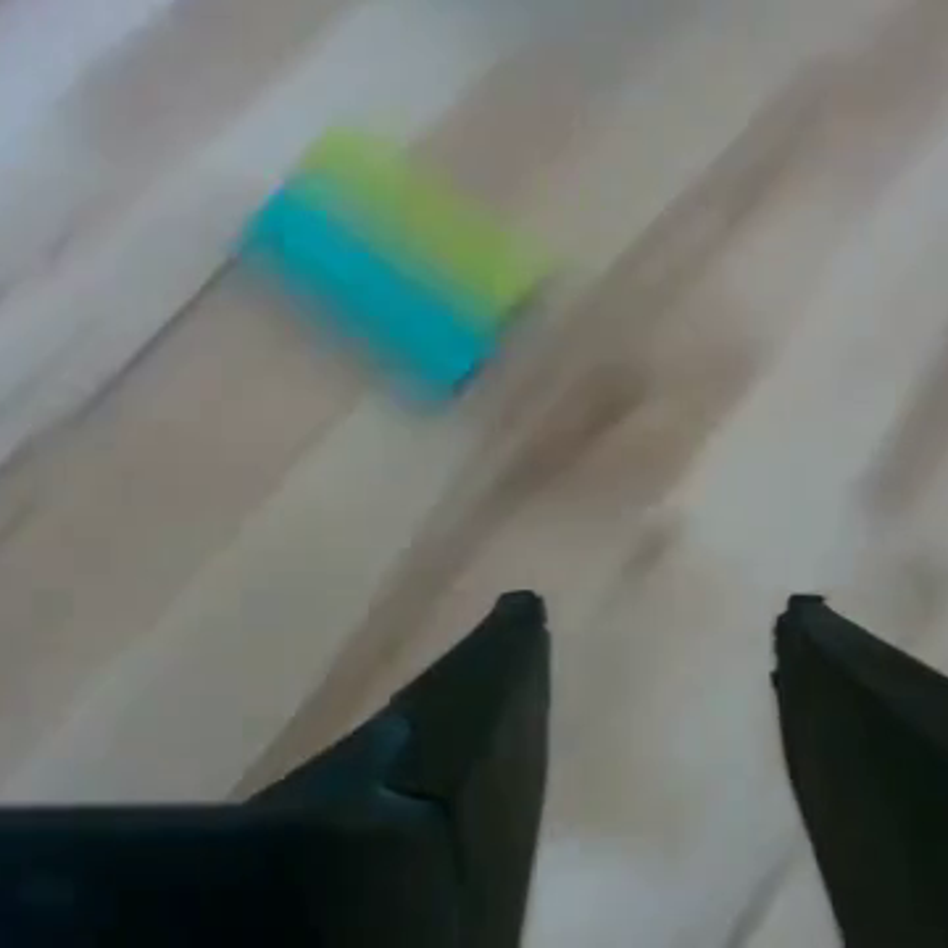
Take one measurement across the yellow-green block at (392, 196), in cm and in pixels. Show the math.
True span: about 7.7 cm
Opposite edges: (318, 142), (527, 297)
Span in the image = sqrt((527 - 318)^2 + (297 - 142)^2) = 260 px
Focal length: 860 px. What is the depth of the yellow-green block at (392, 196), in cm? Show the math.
Distance from the camera = focal length * true span / span in the image = 860 * 7.7 / 260 = 25.5 cm
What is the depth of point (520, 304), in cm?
25.3
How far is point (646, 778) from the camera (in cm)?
23.4
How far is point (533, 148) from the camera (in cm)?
27.7
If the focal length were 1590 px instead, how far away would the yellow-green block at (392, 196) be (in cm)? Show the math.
Distance from the camera = focal length * true span / span in the image = 1590 * 7.7 / 260 = 47.1 cm
